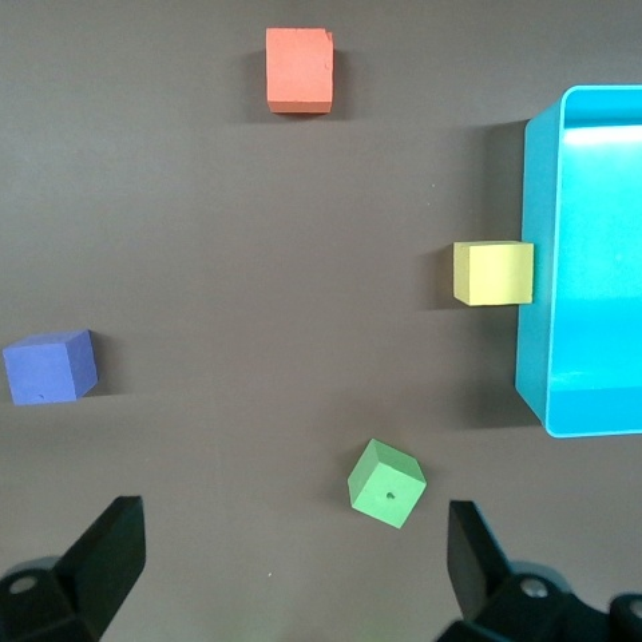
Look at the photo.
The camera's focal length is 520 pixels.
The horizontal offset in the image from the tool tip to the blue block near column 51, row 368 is 26 cm left.
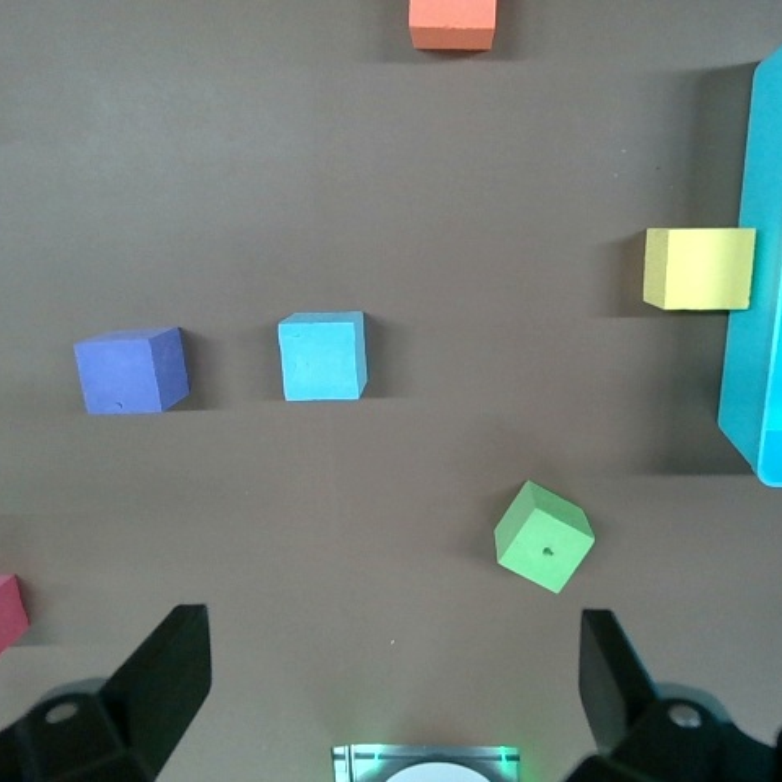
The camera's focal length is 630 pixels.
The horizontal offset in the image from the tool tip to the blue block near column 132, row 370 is 23 cm left.
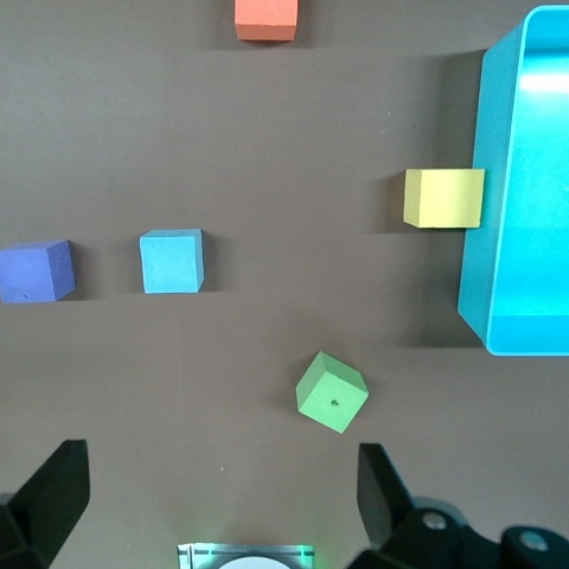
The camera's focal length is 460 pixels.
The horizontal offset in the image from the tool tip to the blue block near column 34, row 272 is 23 cm left.
